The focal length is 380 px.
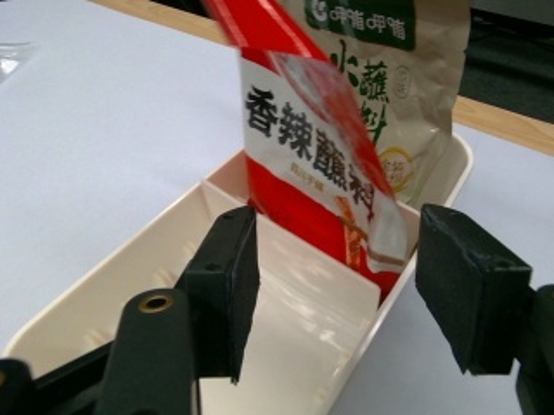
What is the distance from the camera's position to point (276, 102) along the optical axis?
0.669ft

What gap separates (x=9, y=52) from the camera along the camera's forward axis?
468 mm

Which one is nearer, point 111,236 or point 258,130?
point 258,130

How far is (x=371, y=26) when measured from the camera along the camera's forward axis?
188mm

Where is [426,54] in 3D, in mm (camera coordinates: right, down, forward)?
(72, -73, 174)

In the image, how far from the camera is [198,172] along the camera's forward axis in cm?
32.9

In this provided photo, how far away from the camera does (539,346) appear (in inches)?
2.38

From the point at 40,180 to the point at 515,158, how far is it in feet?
1.350

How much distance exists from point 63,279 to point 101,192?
7.9cm

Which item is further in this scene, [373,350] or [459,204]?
[459,204]

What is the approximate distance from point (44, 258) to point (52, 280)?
0.023 metres

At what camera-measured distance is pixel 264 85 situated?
0.674 feet

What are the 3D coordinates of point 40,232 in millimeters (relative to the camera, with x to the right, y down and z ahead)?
(-178, 19, 298)

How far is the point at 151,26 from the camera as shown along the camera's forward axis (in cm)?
50.2

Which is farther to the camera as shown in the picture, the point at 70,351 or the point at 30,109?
the point at 30,109

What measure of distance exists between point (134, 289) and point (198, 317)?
0.178 meters

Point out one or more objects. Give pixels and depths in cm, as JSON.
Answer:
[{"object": "red sachet", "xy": [321, 146], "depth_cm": 18.7}]

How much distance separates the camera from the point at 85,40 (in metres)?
0.485
